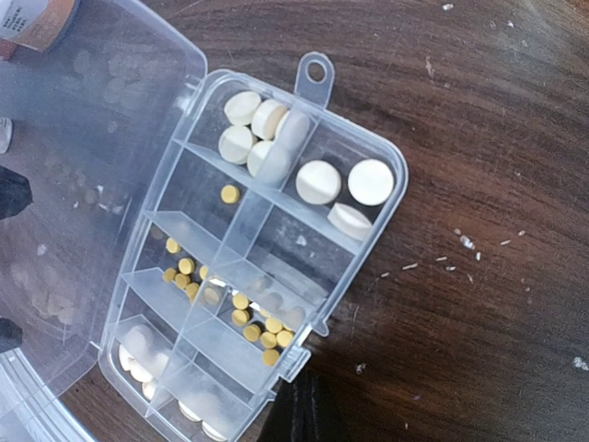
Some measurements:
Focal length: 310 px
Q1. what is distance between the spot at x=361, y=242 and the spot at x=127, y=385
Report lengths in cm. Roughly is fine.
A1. 11 centimetres

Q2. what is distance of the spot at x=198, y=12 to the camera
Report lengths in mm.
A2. 107 millimetres

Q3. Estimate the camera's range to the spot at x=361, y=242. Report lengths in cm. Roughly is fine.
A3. 8 centimetres

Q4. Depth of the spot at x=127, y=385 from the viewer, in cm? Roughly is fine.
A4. 10 centimetres

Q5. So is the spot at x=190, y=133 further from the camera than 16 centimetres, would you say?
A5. no

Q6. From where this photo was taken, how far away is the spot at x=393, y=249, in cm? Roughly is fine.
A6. 9 centimetres

